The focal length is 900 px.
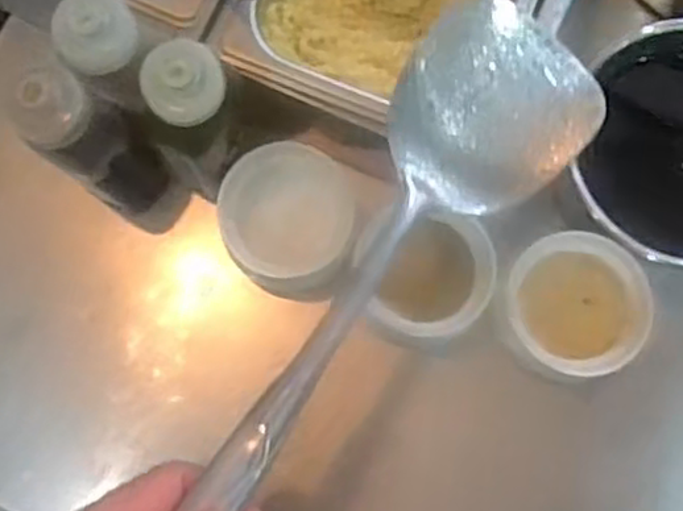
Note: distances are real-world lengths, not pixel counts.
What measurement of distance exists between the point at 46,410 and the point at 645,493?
38.5 centimetres

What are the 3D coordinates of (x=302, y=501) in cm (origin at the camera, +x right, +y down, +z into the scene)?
(-2.6, 15.7, 59.8)

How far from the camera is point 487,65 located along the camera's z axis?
1.413 feet

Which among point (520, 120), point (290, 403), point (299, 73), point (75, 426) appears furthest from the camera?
point (75, 426)

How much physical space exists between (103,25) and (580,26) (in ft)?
1.194

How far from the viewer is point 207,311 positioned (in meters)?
0.602

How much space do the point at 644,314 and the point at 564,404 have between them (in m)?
0.092

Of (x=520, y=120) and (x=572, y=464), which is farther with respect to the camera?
(x=572, y=464)

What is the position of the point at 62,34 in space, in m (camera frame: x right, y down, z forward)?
(-0.142, -0.112, 0.444)

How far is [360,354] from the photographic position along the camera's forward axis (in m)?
0.606

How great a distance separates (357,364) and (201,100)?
0.232 meters

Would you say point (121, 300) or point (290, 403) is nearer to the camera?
point (290, 403)

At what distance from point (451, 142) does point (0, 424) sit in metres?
0.355

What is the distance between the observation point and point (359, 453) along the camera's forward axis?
1.985ft

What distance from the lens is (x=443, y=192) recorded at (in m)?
0.436

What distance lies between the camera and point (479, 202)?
0.440 m

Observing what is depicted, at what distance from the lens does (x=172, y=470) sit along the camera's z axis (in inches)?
14.92

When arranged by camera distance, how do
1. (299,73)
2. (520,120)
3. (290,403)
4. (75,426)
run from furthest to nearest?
(75,426) → (299,73) → (520,120) → (290,403)

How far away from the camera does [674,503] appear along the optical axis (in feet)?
1.930

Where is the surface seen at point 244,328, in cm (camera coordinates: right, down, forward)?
(-6.5, 4.8, 60.3)

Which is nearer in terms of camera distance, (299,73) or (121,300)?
(299,73)

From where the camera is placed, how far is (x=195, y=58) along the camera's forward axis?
1.447ft

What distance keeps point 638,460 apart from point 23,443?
39.3 centimetres
